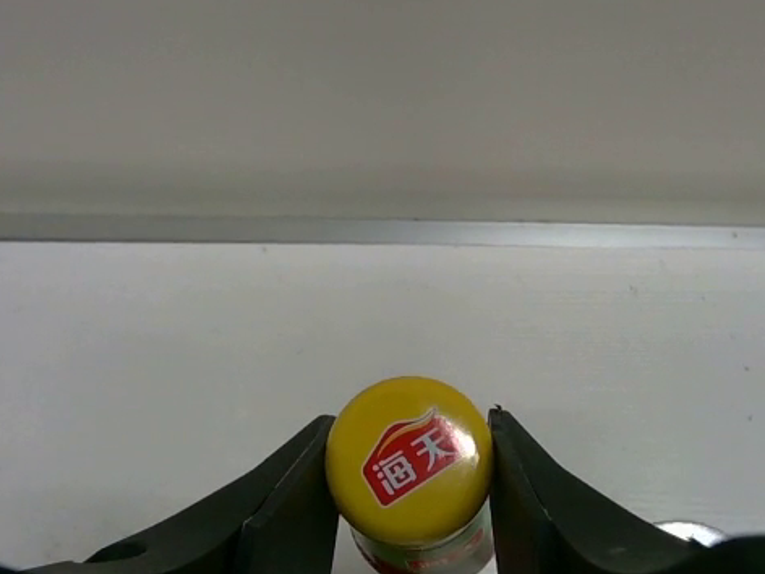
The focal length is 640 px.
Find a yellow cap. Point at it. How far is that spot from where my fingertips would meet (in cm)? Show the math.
Where the fingertips would meet: at (414, 428), depth ≈ 14.9 cm
Yellow cap: at (409, 445), depth ≈ 12.1 cm
Forward = object depth - fingertip depth = 12.1 - 14.9 = -2.8 cm
Right of the fingertips ≈ 0.0 cm
Down from the fingertips ≈ -0.1 cm
Straight-line distance = sqrt(forward^2 + right^2 + down^2) = sqrt((-2.8)^2 + 0.0^2 + (-0.1)^2) = 2.8 cm
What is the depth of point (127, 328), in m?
0.420
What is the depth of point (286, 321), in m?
0.417
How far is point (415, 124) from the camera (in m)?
0.376
